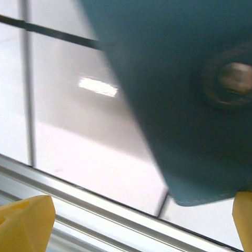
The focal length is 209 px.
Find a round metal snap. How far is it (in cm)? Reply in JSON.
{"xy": [238, 78], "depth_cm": 8.6}
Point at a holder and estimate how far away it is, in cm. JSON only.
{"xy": [206, 105], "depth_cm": 9.4}
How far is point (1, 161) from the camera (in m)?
0.162
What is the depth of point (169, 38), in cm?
8.8
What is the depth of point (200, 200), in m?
0.117
